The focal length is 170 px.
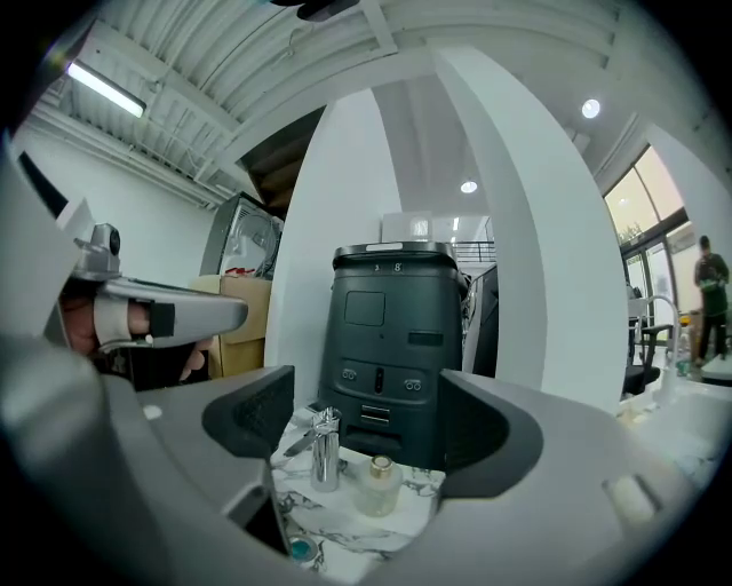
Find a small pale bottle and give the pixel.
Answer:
(375,485)

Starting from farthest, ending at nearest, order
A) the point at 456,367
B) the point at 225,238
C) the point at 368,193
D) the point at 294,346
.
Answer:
the point at 368,193 > the point at 225,238 > the point at 294,346 > the point at 456,367

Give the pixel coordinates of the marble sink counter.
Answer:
(344, 515)

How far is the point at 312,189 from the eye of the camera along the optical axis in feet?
2.679

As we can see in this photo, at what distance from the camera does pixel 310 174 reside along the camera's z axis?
79.3 centimetres

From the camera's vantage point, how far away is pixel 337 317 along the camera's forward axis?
0.676m

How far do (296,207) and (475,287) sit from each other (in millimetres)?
1048

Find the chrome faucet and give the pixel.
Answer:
[323, 450]

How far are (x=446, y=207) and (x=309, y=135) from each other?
5.171 metres

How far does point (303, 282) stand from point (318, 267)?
13.6cm

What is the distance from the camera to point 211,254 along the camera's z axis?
1.210m

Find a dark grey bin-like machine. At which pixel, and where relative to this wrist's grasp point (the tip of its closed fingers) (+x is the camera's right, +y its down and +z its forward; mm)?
(394, 342), offset (105, 130, 462)

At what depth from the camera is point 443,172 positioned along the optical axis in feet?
13.391

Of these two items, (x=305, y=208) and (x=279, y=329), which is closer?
(x=279, y=329)

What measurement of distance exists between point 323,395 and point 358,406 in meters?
0.169

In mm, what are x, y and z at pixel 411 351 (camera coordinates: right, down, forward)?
(153, 210, 547)

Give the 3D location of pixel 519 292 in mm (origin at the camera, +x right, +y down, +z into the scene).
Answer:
(320, 8, 289)

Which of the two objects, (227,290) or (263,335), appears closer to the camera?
(227,290)

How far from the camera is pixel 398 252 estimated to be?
580 millimetres

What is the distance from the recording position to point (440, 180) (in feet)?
14.222

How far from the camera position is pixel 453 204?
4.957 meters
